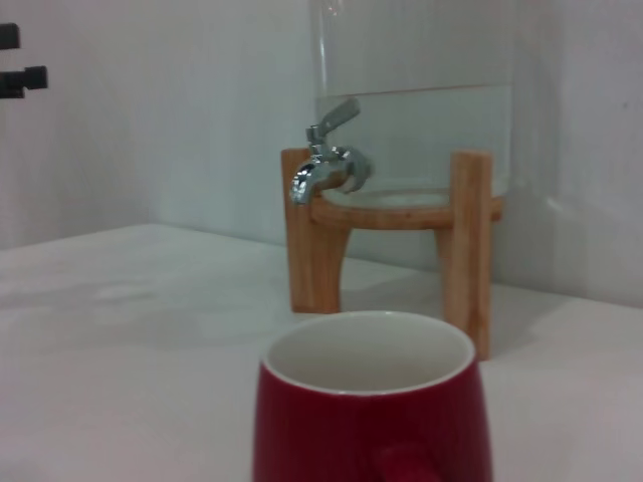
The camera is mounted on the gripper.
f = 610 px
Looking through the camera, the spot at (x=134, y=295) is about 61.1 cm away.
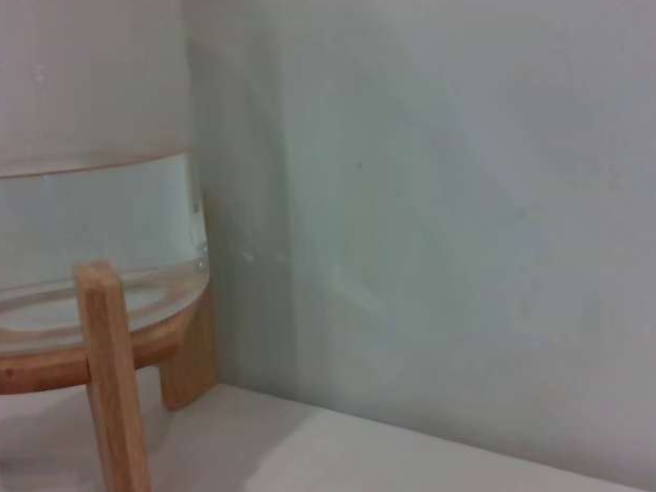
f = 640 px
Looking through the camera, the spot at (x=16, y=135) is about 26.5 cm away.
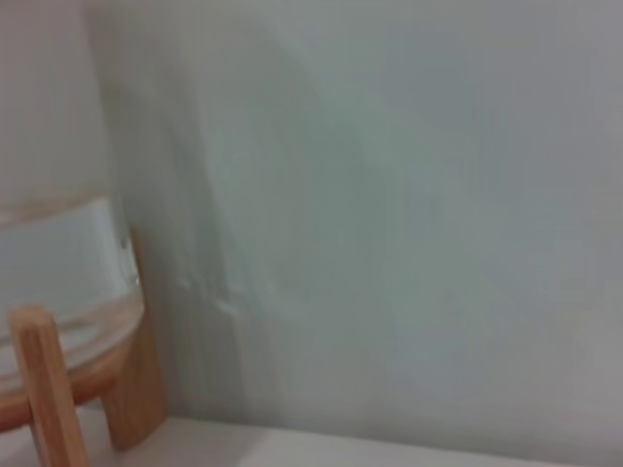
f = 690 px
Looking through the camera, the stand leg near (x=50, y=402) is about 29.0 cm away.
